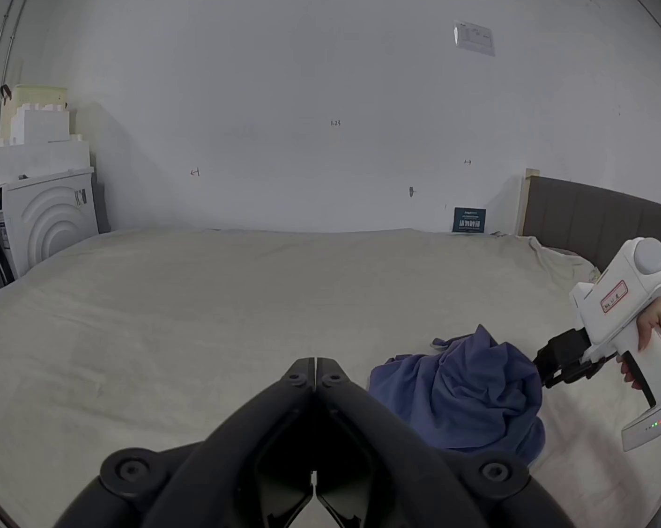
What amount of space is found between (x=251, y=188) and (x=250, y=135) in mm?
240

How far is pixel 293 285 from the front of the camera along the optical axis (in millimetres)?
617

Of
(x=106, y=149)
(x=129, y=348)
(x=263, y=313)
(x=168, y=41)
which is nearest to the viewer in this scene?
(x=129, y=348)

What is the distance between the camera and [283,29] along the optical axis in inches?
32.95

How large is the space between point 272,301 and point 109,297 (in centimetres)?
40.5

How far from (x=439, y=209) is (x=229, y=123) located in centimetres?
101.9

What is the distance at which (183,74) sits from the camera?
0.892 m

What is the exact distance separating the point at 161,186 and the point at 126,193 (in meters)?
0.254

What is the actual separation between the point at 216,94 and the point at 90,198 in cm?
83.7

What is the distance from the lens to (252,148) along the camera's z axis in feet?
3.420

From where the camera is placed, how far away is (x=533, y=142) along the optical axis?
1002 mm

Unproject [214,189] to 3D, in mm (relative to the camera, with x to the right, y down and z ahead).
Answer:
(-530, -338, 1103)

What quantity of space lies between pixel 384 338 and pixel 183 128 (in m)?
1.206

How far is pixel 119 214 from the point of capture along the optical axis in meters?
1.134

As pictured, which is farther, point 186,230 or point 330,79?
point 186,230

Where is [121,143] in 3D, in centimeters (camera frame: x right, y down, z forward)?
(-108.8, -61.7, 99.5)

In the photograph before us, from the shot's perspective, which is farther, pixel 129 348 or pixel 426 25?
pixel 426 25

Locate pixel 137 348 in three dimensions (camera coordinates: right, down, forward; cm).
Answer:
(-32.3, 15.1, 35.7)

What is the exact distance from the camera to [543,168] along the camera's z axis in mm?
1047

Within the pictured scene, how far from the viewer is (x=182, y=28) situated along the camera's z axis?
79.1 cm

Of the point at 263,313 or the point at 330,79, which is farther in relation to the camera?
the point at 330,79

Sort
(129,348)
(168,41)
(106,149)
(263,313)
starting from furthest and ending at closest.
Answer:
(106,149) > (168,41) > (263,313) > (129,348)

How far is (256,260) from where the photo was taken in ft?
2.449
